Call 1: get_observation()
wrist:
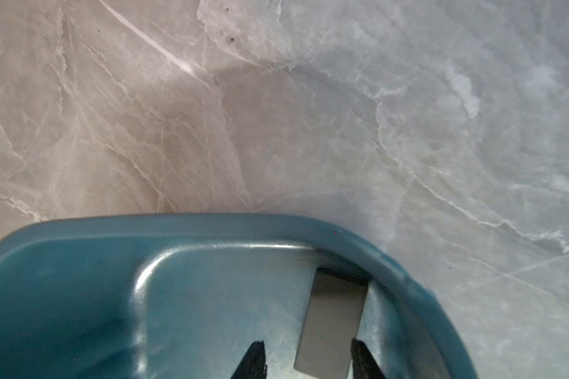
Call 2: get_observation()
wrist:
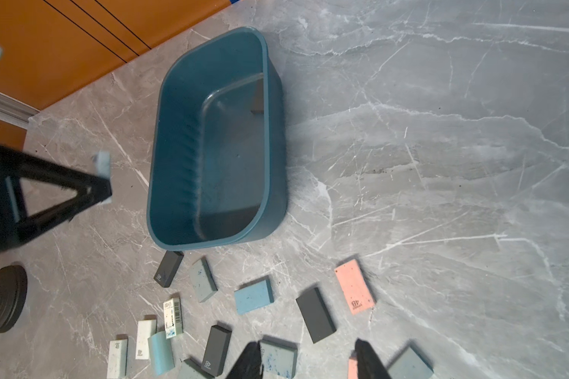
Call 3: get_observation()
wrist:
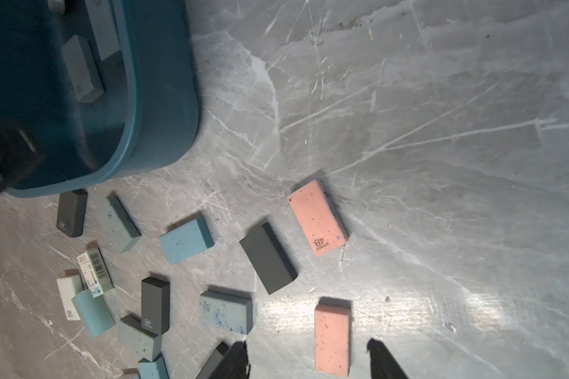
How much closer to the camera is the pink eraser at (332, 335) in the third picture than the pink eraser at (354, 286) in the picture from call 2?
7 cm

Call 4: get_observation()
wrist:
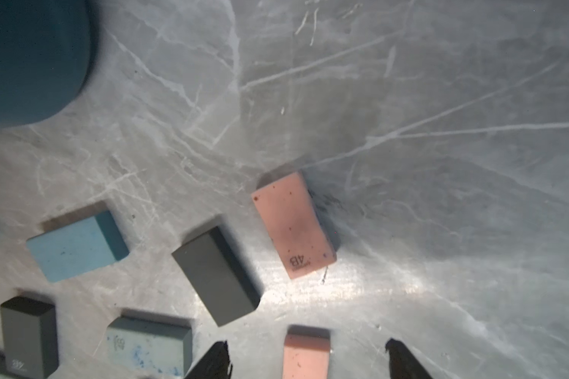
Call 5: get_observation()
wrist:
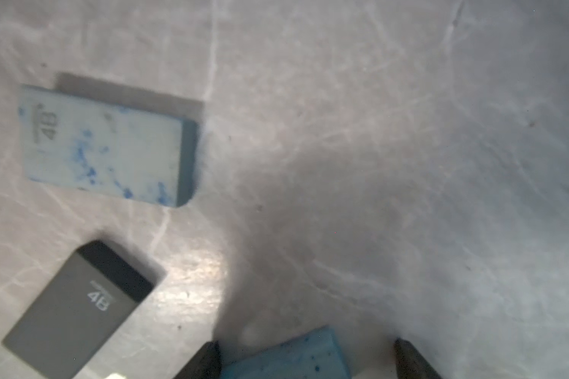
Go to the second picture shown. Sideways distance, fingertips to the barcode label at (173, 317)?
Left 17 cm

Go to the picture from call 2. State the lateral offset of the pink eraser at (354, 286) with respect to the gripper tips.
Right 4 cm

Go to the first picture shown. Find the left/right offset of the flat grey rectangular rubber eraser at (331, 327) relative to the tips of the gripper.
Right 1 cm

